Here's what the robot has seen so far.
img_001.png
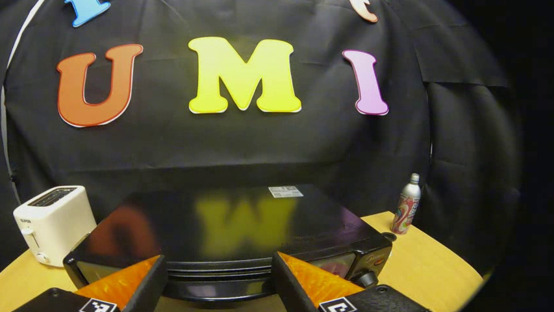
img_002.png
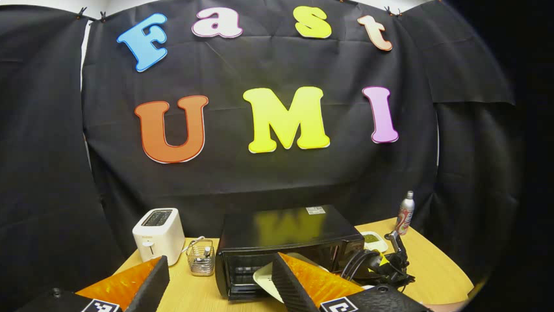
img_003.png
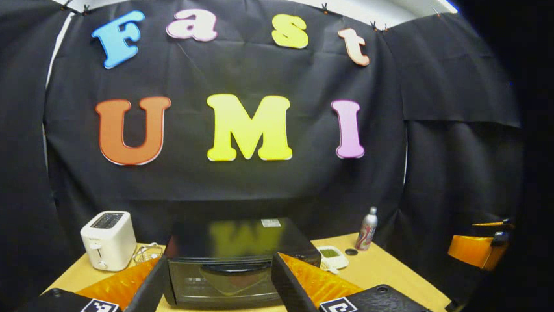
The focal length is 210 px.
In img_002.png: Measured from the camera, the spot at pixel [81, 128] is 520 millimeters away.
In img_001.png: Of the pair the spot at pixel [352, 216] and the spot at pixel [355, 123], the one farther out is the spot at pixel [355, 123].
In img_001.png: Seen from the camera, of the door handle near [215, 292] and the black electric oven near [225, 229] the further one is the black electric oven.
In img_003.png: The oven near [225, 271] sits 285 millimeters from the camera.
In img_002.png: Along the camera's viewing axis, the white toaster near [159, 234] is 440 millimeters out.
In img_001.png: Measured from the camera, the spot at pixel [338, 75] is 646 millimeters away.
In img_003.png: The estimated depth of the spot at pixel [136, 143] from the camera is 590 millimeters.
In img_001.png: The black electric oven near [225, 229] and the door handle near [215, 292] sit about 79 millimeters from each other.
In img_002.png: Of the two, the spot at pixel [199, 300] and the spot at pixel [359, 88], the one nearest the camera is the spot at pixel [199, 300].
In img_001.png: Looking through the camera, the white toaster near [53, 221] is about 177 millimeters away.
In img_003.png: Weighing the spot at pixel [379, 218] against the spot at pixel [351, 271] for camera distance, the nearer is the spot at pixel [351, 271].
